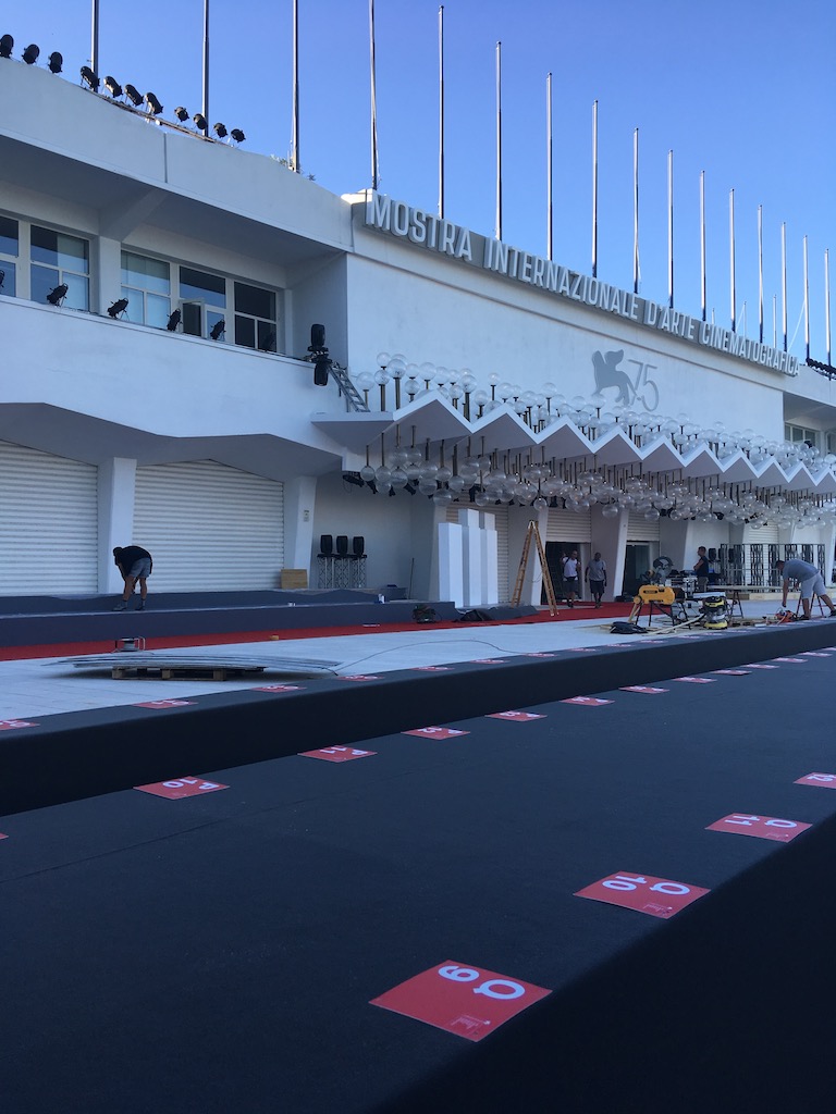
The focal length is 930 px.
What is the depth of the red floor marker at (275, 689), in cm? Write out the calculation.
Opposite edges: (251, 689), (301, 689)
Actual size across the view ~ 36.5 cm
Size in pixels = 301 - 251 = 50 px
Distance from the camera = focal length * actual size / size in pixels = 930 * 36.5 / 50 = 678.9 cm
